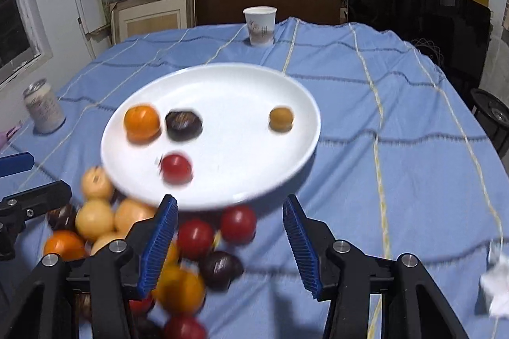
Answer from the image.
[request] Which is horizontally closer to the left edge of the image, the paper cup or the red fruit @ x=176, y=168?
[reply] the red fruit
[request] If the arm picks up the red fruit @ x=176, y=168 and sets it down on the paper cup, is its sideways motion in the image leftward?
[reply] no
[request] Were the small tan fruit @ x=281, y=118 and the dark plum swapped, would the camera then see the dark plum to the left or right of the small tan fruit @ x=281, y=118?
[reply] right
